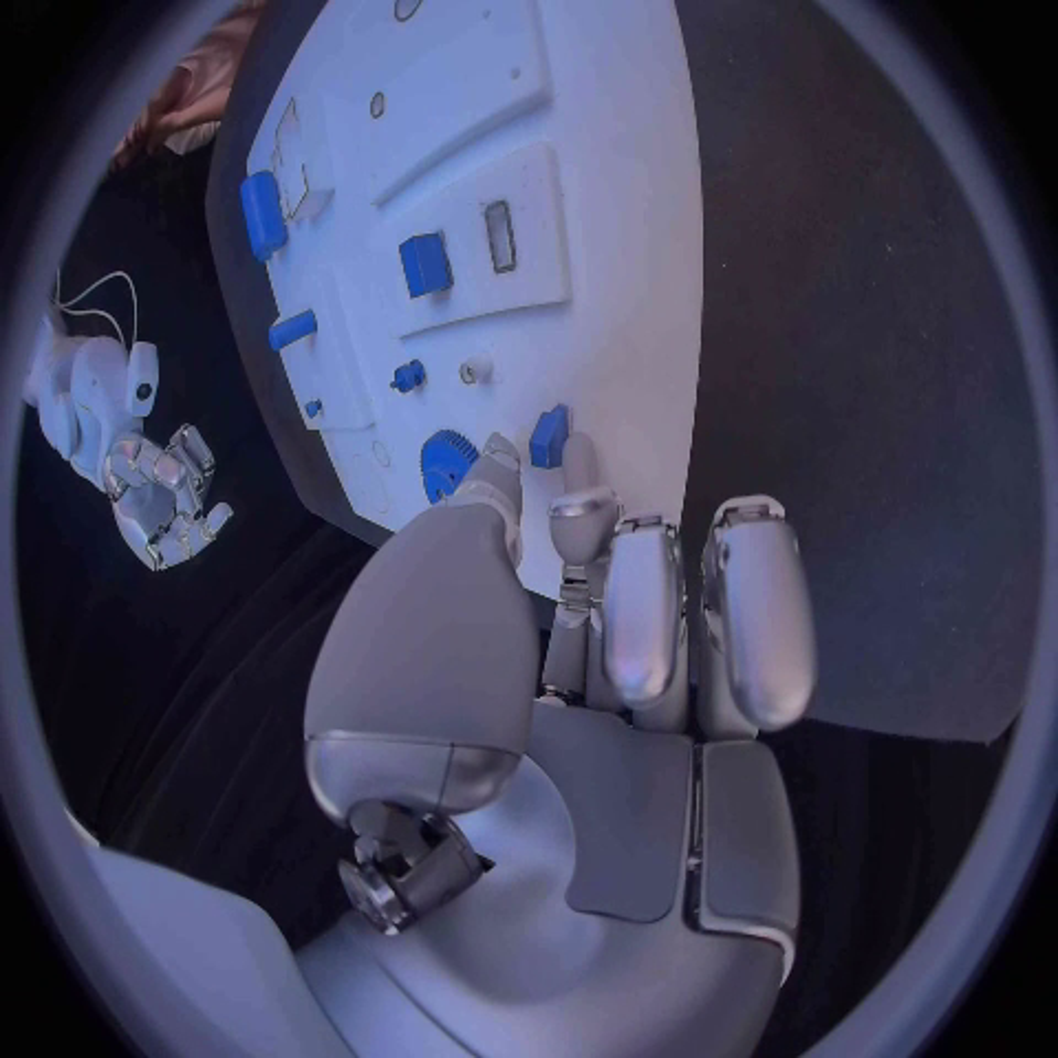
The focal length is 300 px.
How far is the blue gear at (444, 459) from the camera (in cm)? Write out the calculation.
Real size ≈ 4.4 cm
Edge pixels: (424, 490), (461, 435)
Size in the image = √((461 − 424)² + (490 − 435)²) = 66 px
Depth = focal length × real size / size in the image = 300 × 4.4 / 66 = 20.0 cm
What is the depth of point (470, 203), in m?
0.100
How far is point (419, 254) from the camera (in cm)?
10.7
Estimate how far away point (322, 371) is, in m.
0.208
